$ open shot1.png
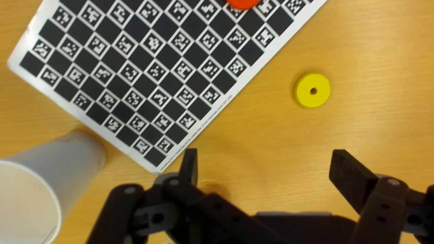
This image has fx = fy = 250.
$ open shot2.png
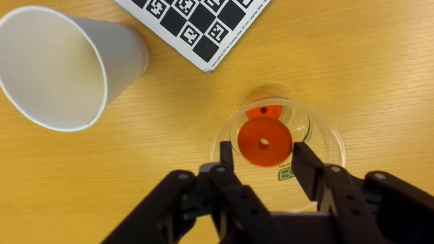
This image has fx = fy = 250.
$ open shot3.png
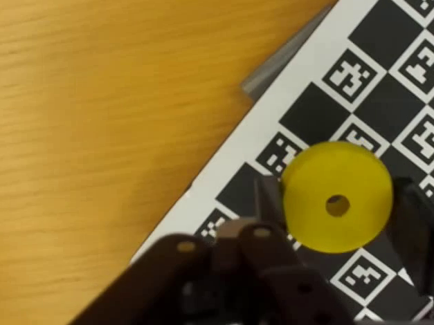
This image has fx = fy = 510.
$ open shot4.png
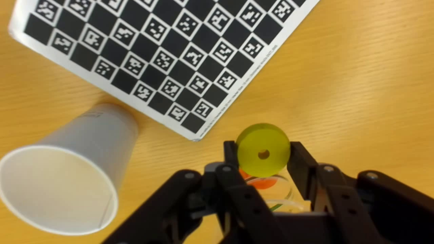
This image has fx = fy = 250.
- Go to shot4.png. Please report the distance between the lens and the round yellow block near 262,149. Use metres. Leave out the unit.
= 0.161
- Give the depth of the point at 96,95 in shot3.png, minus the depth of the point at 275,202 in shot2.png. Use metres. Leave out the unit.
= -0.107
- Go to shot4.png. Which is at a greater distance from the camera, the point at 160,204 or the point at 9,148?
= point at 9,148
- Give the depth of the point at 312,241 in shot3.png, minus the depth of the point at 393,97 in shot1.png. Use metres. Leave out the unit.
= -0.105
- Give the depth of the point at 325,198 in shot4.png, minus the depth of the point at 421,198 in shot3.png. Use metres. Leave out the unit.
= -0.044
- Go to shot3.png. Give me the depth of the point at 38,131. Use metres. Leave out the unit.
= 0.226
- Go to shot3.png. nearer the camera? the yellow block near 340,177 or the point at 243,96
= yellow block near 340,177
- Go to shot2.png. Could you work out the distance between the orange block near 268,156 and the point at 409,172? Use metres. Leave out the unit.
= 0.210
